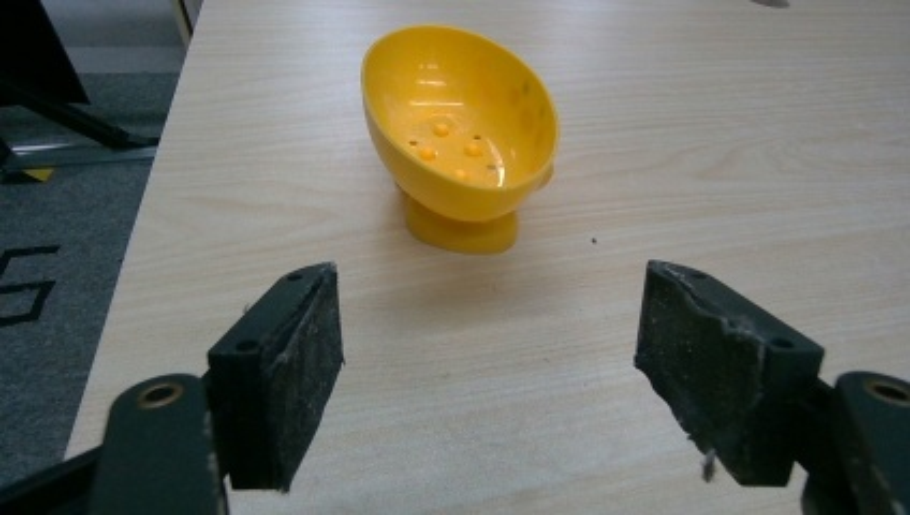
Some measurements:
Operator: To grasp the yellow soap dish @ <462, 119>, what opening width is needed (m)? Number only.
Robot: 0.071
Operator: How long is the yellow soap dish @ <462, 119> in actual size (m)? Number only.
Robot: 0.101
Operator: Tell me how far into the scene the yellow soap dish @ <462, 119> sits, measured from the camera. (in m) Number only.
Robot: 0.219
